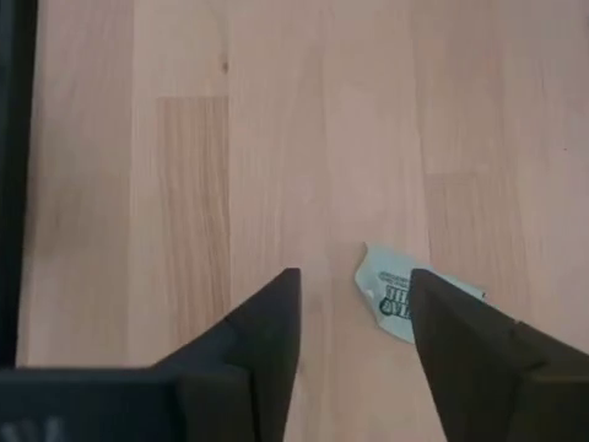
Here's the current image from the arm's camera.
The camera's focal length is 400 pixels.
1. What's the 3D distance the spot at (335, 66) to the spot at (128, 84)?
roughly 10.1 centimeters
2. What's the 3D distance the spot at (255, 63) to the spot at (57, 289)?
roughly 14.0 centimeters
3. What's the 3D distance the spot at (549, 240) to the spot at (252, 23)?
roughly 18.1 centimeters
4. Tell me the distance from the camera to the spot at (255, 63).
roughly 19.7 centimeters
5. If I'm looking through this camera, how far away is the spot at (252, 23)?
roughly 20.0 centimeters
